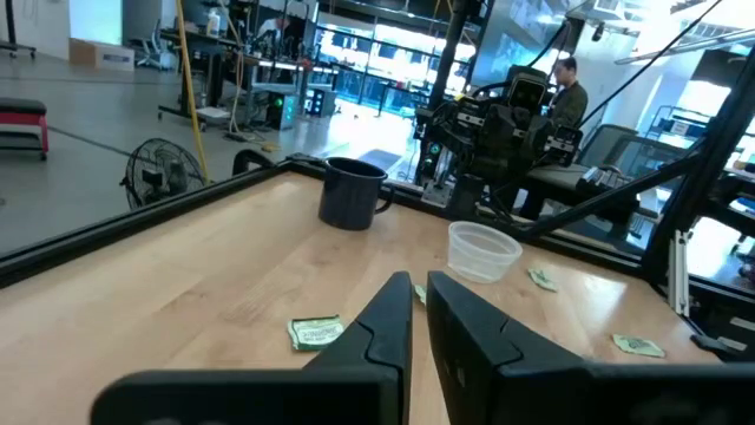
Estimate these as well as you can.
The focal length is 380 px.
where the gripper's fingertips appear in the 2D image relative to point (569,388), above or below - above
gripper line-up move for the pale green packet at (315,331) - 3 inches to the left, 7 inches down
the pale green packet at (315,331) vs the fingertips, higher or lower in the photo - lower
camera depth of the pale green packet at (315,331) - 14 inches
